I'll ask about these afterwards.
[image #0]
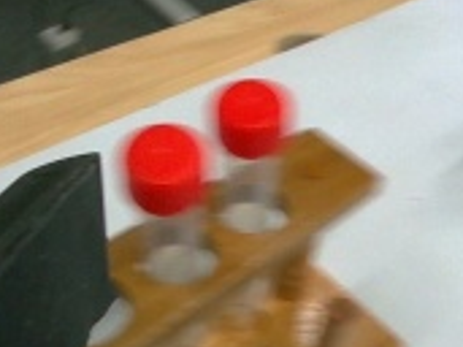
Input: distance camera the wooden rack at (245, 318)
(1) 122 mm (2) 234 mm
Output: (2) 234 mm
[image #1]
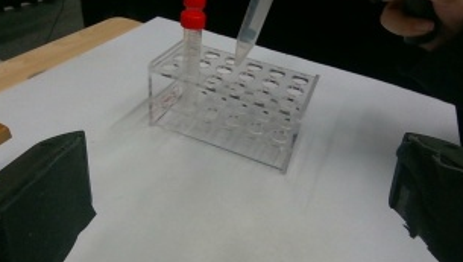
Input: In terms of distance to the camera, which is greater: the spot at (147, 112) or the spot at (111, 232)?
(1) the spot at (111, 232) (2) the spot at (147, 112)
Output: (2) the spot at (147, 112)
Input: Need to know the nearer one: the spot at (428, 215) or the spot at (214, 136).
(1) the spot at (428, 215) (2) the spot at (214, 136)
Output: (1) the spot at (428, 215)
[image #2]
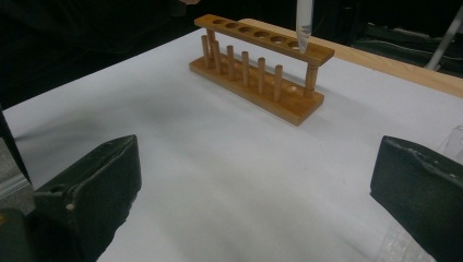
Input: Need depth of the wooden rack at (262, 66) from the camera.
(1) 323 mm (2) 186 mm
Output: (1) 323 mm
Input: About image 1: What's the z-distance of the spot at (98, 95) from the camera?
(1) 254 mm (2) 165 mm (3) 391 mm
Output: (3) 391 mm
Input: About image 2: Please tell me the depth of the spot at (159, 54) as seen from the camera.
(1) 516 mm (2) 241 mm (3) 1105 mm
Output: (1) 516 mm
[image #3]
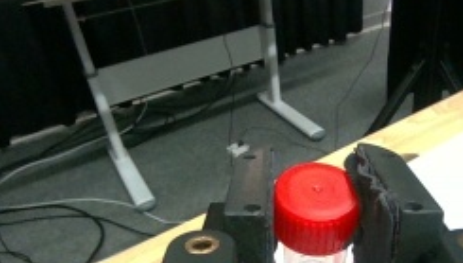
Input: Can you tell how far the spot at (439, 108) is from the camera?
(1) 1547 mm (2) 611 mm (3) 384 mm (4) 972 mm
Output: (2) 611 mm
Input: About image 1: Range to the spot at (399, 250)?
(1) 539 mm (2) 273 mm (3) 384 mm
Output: (2) 273 mm
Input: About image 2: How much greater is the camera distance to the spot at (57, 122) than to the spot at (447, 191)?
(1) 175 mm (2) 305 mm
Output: (2) 305 mm
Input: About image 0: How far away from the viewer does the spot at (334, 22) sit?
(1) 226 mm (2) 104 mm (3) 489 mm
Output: (3) 489 mm
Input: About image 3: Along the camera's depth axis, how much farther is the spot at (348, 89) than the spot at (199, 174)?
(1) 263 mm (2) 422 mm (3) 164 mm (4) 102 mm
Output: (2) 422 mm
